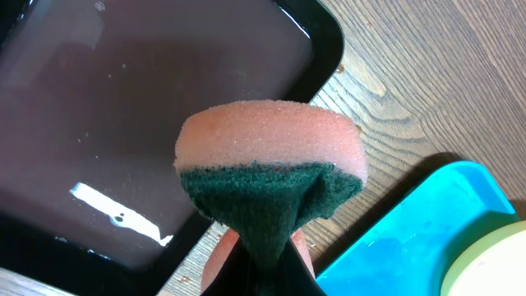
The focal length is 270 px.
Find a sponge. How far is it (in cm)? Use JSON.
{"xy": [271, 164], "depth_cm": 6.6}
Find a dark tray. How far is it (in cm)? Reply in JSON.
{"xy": [52, 261], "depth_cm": 20.7}
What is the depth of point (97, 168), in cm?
21.2
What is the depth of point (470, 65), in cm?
24.5
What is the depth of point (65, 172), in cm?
20.8
